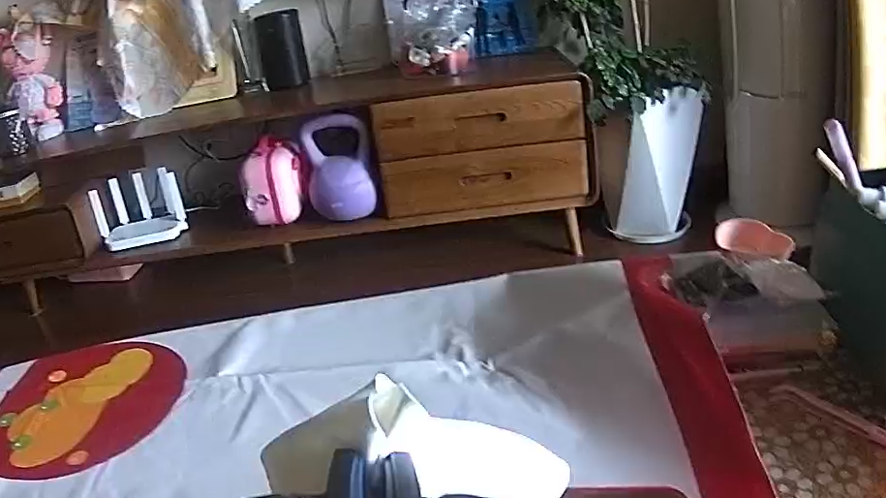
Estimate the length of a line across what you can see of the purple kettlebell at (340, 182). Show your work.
True size ≈ 26.9 cm
Edges: (329, 115), (347, 220)
Size in the image = √((347 - 329)² + (220 - 115)²) = 107 px
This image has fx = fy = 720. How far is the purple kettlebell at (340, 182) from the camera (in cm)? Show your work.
Depth = focal length × true size / size in the image = 720 × 26.9 / 107 = 181.0 cm
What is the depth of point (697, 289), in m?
0.526
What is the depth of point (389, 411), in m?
0.156
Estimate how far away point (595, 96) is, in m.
1.620
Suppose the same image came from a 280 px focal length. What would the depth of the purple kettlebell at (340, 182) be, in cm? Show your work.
Depth = focal length × true size / size in the image = 280 × 26.9 / 107 = 70.4 cm
